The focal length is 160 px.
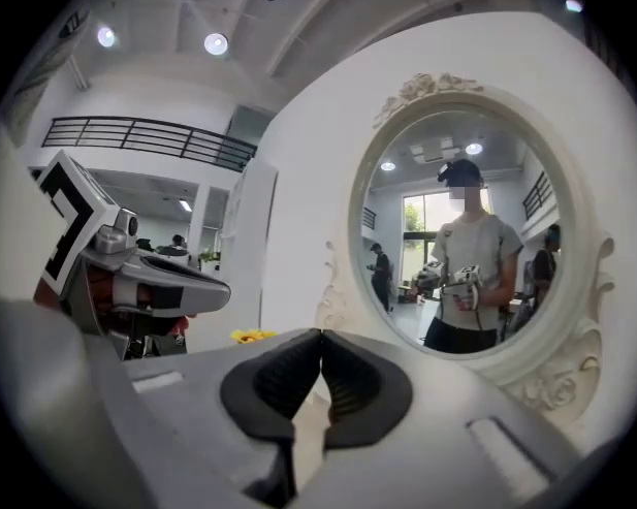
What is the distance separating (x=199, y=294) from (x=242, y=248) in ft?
3.71

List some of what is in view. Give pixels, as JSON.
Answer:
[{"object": "mirror", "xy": [466, 248]}]

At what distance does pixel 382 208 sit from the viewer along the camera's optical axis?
366mm

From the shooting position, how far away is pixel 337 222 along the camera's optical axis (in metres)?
0.43

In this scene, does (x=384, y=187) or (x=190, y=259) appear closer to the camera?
(x=384, y=187)

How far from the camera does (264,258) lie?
3.945 ft

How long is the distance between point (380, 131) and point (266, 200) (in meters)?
1.08

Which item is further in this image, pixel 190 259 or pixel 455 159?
pixel 190 259

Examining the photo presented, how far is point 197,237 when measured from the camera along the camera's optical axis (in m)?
2.52

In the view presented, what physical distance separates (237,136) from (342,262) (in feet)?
13.48

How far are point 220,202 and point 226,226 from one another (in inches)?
85.74

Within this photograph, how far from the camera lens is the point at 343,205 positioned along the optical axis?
1.360 ft

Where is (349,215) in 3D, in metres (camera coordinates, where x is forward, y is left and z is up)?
(0.401, -0.082, 0.104)

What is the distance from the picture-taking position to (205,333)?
964mm

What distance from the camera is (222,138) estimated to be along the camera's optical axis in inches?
104.86

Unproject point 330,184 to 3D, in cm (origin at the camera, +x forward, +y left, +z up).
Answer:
(50.5, -4.2, 24.1)

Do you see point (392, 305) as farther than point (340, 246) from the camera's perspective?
No

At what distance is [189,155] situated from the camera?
7.651ft
